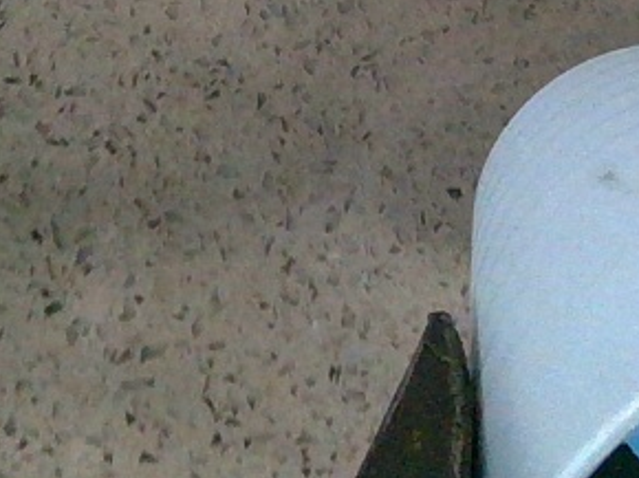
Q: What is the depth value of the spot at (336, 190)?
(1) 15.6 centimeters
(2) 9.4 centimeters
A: 1
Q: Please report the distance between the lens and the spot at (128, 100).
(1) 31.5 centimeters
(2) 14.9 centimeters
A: 2
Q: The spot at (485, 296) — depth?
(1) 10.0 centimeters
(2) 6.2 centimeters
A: 1
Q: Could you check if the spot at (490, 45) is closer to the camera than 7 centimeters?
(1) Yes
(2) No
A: 2
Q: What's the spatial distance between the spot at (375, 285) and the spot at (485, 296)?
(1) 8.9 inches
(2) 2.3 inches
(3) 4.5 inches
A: 2
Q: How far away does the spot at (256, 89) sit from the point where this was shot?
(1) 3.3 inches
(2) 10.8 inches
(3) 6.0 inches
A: 3
